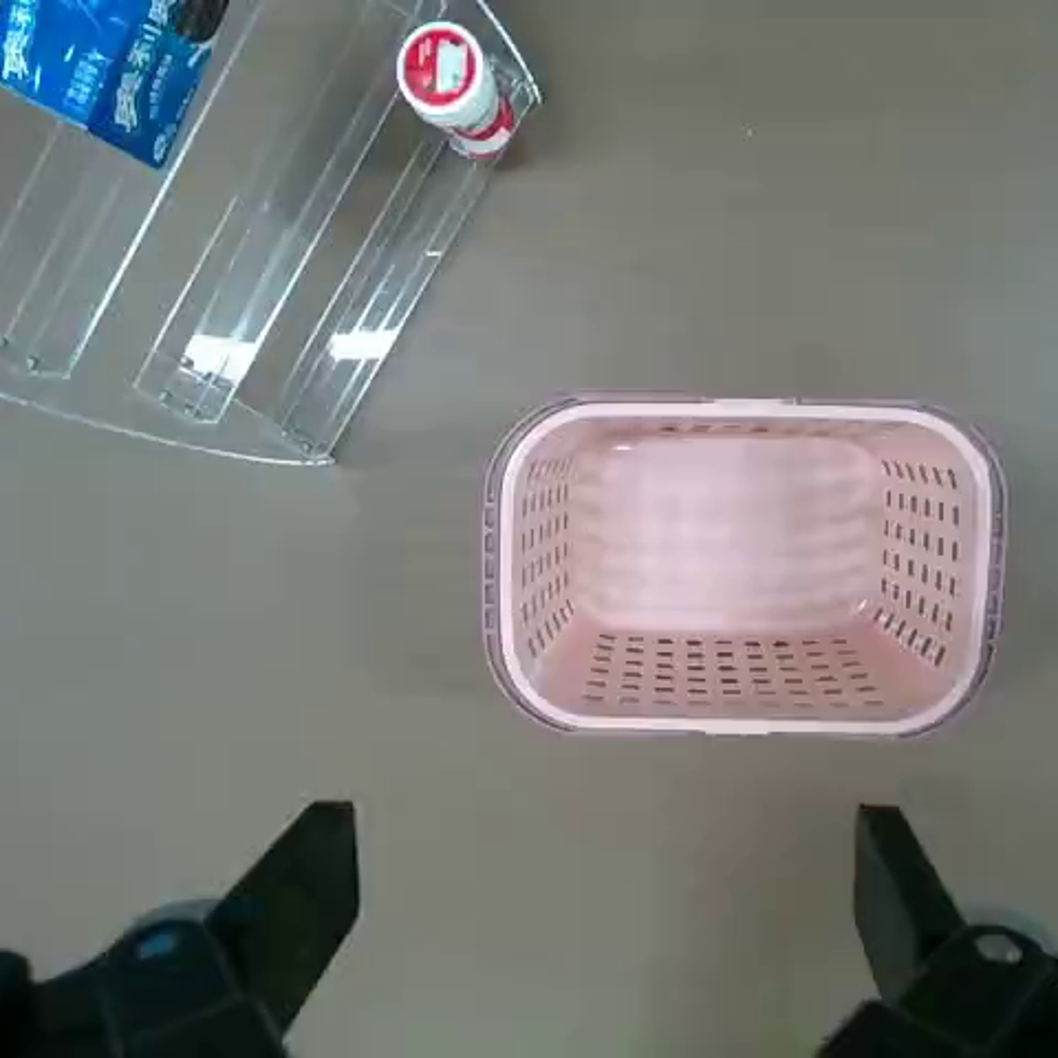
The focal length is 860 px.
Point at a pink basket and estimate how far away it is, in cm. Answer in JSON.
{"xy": [741, 574], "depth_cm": 66.7}
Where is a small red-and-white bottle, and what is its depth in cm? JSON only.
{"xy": [450, 78], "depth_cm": 51.1}
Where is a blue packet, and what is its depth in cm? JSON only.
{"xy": [89, 67], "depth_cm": 37.8}
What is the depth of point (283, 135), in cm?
62.2
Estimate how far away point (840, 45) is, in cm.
61.6
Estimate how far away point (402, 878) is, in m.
0.712
